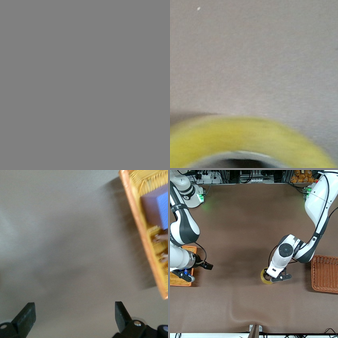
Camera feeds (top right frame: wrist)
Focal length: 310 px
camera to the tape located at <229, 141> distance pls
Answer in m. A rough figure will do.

0.13 m.

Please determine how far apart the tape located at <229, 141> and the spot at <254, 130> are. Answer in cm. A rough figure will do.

1 cm.

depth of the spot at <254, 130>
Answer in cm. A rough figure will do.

13 cm.

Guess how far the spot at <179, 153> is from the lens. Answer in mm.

121 mm.

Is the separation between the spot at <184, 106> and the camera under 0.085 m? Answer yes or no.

No.

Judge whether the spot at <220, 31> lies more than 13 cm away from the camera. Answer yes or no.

Yes.

